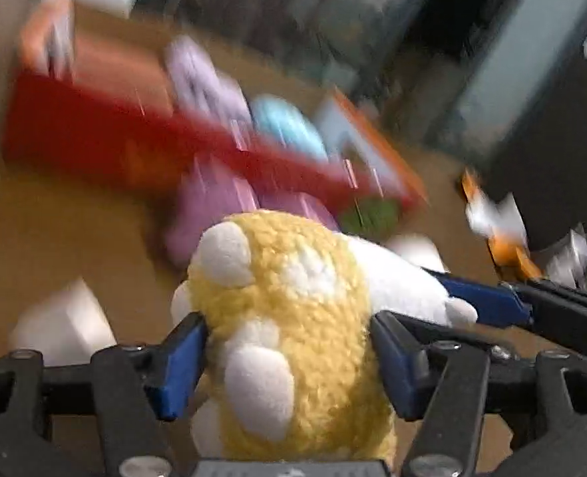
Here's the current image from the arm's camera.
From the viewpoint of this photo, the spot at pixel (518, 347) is 0.432 m away.
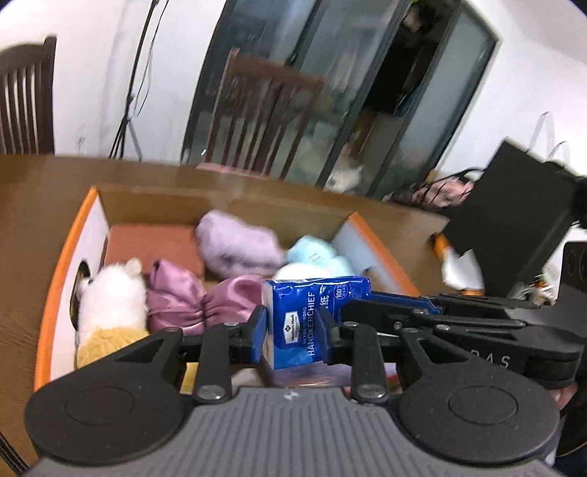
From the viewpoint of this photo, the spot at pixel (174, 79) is 1.321 m away.
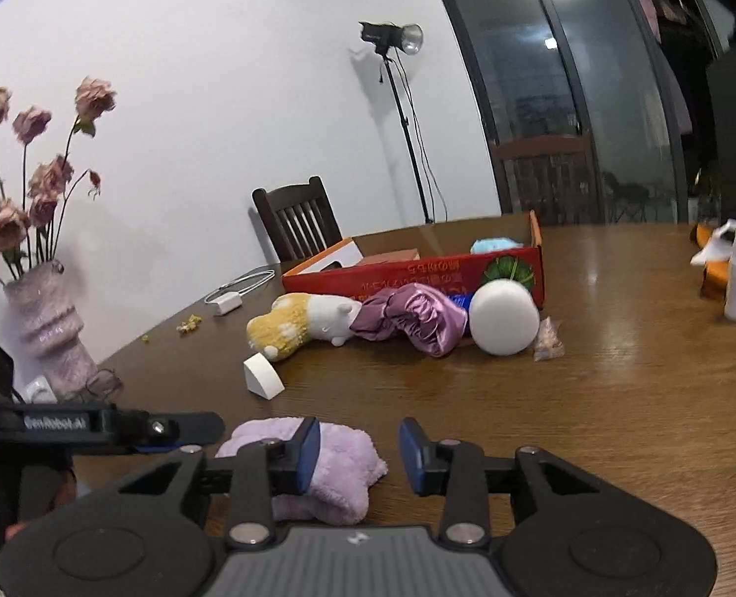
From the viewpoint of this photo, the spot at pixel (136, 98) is 0.719 m away.
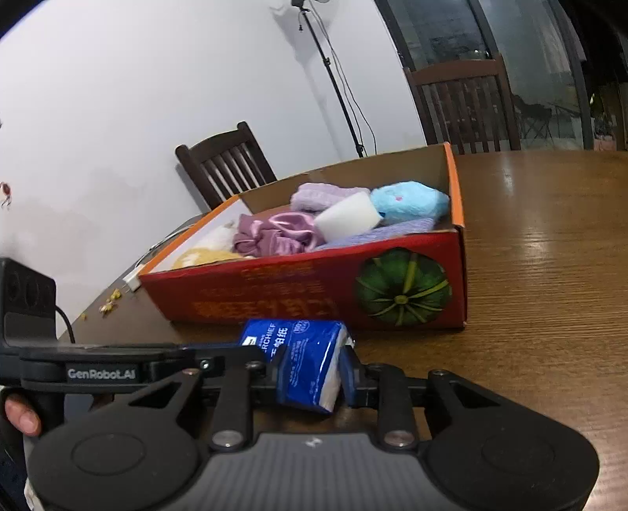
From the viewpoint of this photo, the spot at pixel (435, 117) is 0.998 m away.
